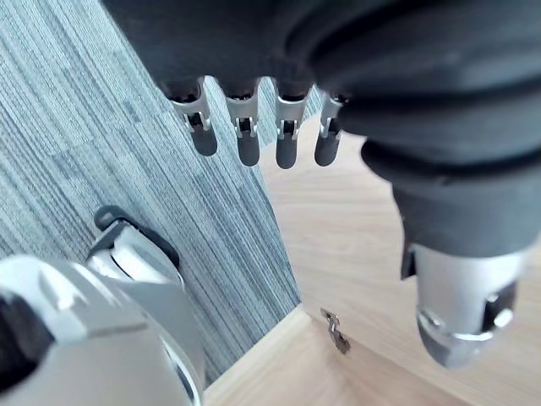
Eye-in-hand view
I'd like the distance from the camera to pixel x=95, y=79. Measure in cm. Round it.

52 cm

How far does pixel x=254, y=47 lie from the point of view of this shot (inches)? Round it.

2 in

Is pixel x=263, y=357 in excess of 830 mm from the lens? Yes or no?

No

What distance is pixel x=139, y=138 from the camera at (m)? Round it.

0.55 m

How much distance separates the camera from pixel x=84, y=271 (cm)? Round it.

15 cm

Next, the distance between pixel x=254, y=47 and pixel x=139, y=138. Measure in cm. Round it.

59 cm

